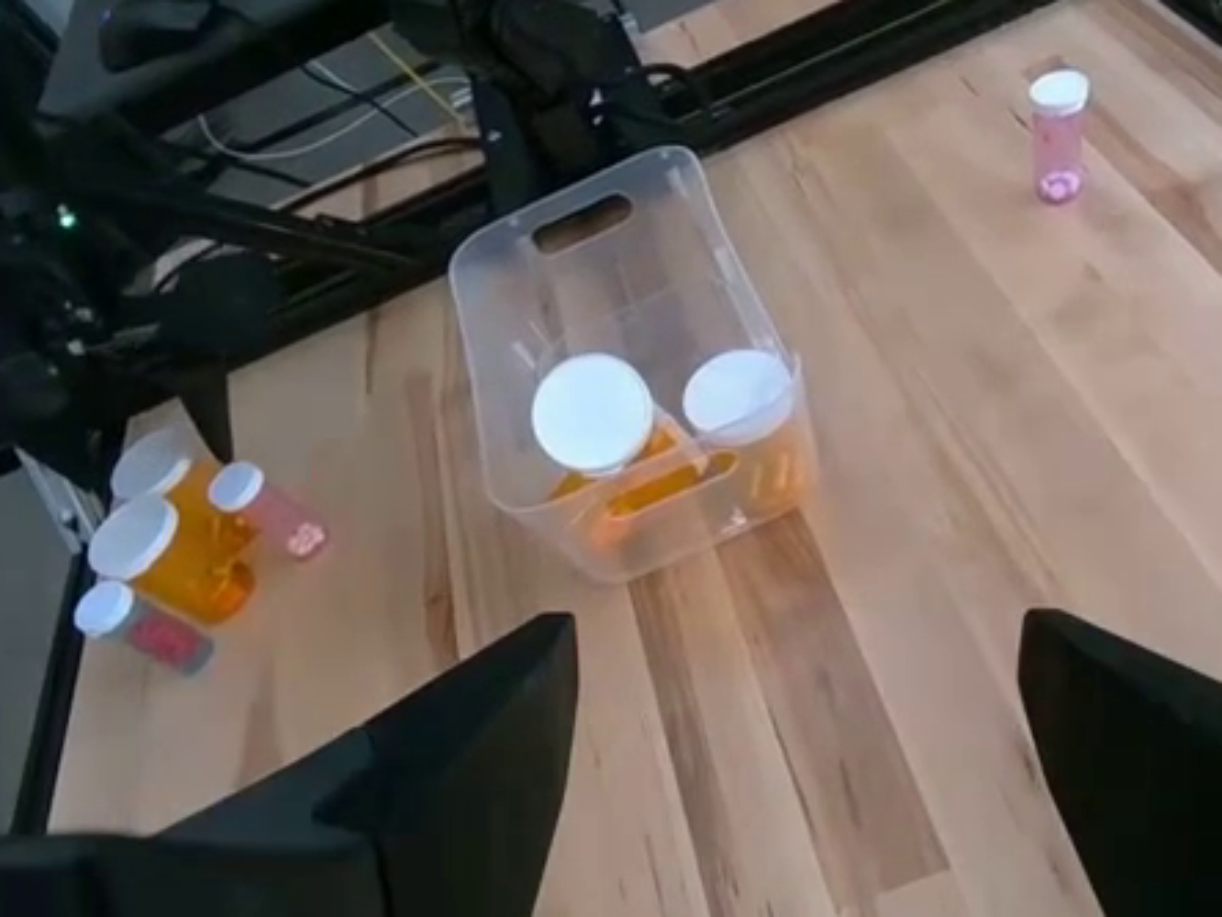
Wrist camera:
Q: Using screen coordinates where y increases downward, is the dy needed to move a cursor from the white cap seen at (593,414) to the small pink bottle seen at (1058,89) negative or positive?
A: negative
Q: To line the white cap seen at (593,414) up vertically with the small pink bottle seen at (1058,89) in the picture, must the white cap seen at (593,414) slide to the right?
A: yes
Q: Tap the white cap seen at (593,414) on its side farthest from the small pink bottle seen at (1058,89). Does it scoot right or left as the camera sees it?
A: right
Q: If a waterline drawn on the image rose steadily from its bottom edge, which of the white cap seen at (593,414) or the small pink bottle seen at (1058,89) would it reach first?
A: the white cap
